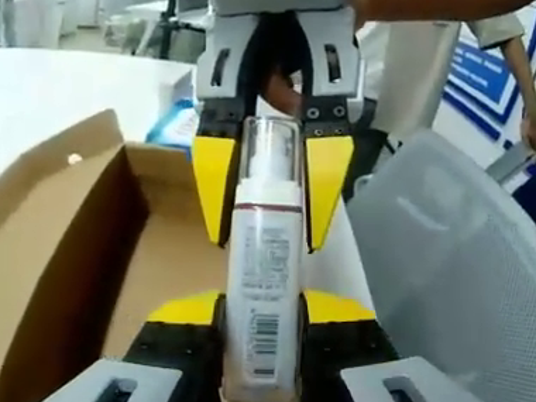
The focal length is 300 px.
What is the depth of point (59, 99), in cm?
49.3
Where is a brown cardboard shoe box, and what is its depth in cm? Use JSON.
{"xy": [86, 234], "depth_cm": 19.7}
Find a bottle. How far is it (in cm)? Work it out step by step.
Location: (268, 212)
Endpoints: (229, 259), (299, 262)
Span in the image = √((299 − 229)² + (262 − 259)²) = 70 px
Physical span ≈ 2.6 cm
Depth = focal length × physical span / span in the image = 300 × 2.6 / 70 = 11.1 cm
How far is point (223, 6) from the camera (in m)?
0.15
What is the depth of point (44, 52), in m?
0.72
